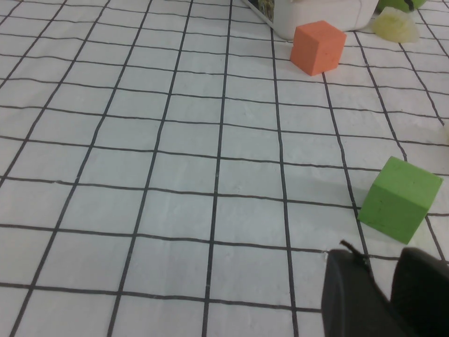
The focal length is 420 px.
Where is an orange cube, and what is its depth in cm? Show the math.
Pixel: (318, 41)
Opposite edges: (310, 75), (323, 21)
Size in pixels = √((323 − 310)² + (75 − 21)²) = 56 px
Actual size ≈ 5.4 cm
Distance = focal length × actual size ÷ size in pixels = 420 × 5.4 ÷ 56 = 40.5 cm
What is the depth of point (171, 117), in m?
0.347
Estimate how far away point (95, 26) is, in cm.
45.1
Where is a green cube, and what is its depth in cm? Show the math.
Pixel: (403, 190)
Opposite edges: (382, 232), (415, 166)
Size in pixels = √((415 − 382)² + (232 − 166)²) = 74 px
Actual size ≈ 4.7 cm
Distance = focal length × actual size ÷ size in pixels = 420 × 4.7 ÷ 74 = 26.7 cm
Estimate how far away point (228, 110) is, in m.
0.360
